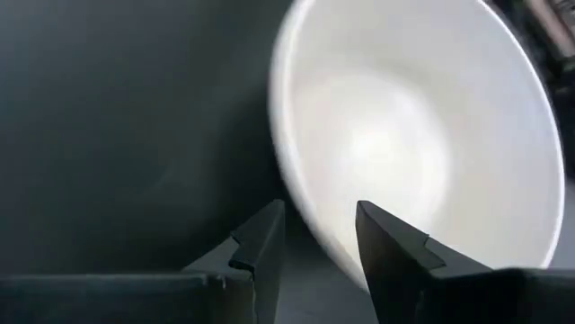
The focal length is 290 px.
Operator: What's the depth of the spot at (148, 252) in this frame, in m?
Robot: 0.123
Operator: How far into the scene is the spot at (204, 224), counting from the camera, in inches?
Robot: 5.3
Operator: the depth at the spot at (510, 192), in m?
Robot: 0.173
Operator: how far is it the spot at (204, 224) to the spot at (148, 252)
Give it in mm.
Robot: 25
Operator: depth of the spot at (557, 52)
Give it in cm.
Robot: 28.5
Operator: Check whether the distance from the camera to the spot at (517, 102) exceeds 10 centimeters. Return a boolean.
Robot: True
